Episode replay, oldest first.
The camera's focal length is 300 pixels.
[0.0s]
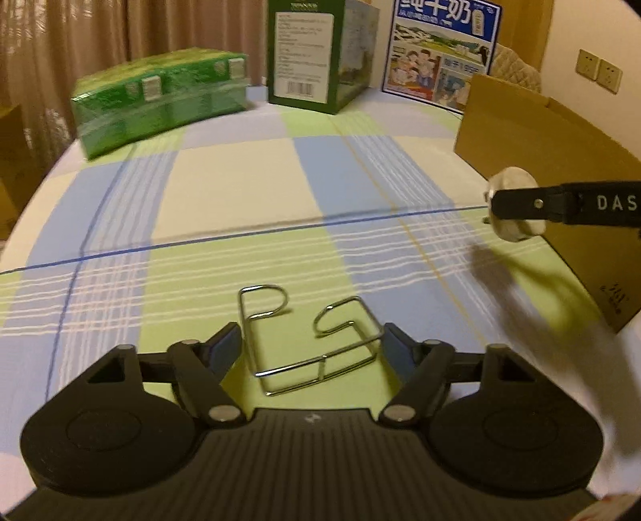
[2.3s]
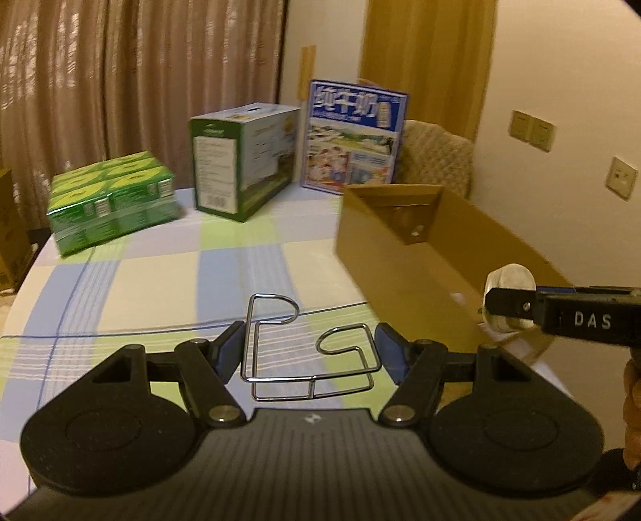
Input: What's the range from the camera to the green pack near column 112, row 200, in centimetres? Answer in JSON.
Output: {"result_cm": 45.4}
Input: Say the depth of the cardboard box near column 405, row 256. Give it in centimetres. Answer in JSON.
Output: {"result_cm": 32.1}
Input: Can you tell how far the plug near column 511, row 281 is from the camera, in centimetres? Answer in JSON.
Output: {"result_cm": 18.1}
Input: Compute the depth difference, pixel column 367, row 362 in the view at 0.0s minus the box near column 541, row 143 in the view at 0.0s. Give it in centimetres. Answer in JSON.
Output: {"result_cm": -7.1}
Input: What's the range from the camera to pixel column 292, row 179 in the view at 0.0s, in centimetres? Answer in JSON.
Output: {"result_cm": 29.7}
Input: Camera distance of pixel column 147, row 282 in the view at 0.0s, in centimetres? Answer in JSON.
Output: {"result_cm": 19.5}
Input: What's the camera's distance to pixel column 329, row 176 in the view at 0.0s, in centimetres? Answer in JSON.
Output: {"result_cm": 30.9}
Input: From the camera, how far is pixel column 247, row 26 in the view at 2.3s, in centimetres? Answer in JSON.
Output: {"result_cm": 112.4}
